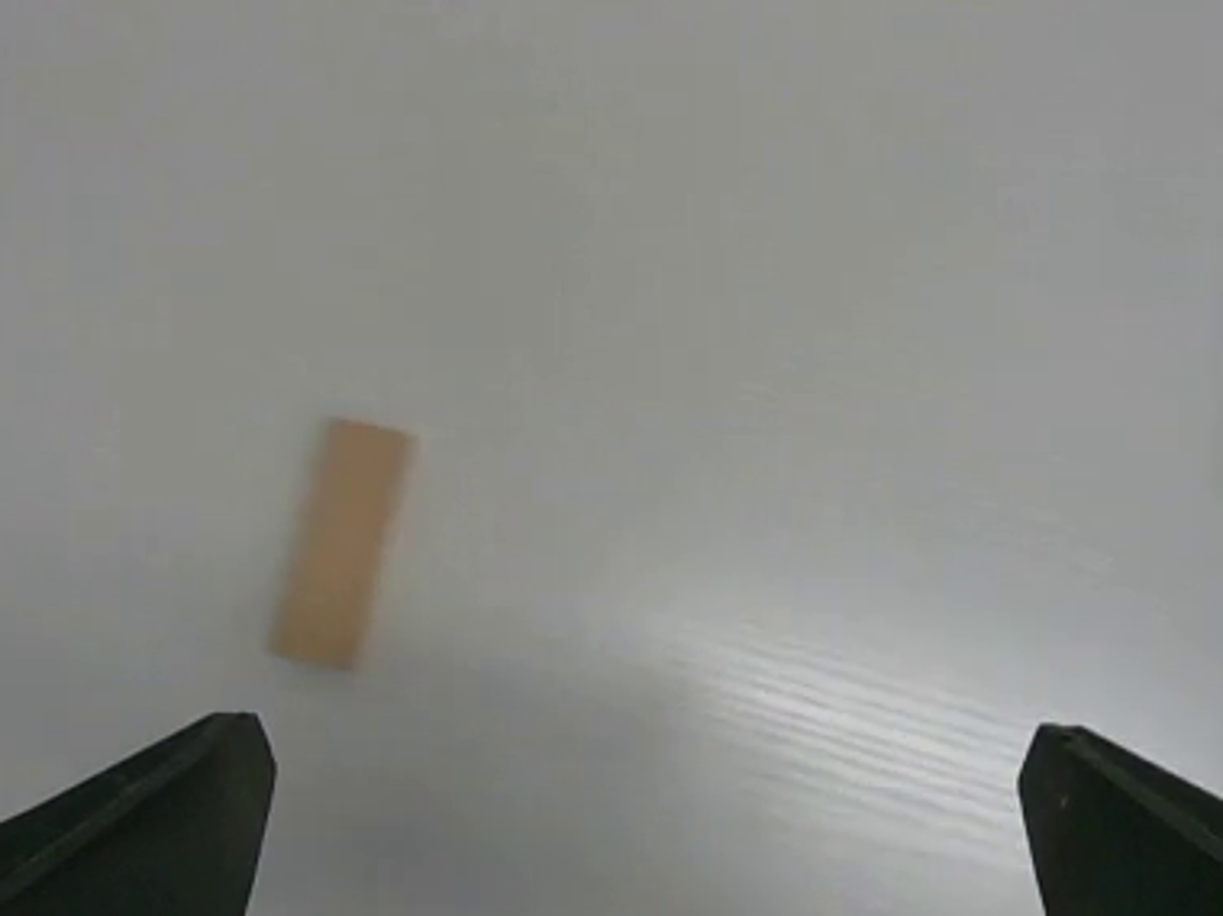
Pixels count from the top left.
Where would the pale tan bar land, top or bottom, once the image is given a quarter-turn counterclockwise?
bottom

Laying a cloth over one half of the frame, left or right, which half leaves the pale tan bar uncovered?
right

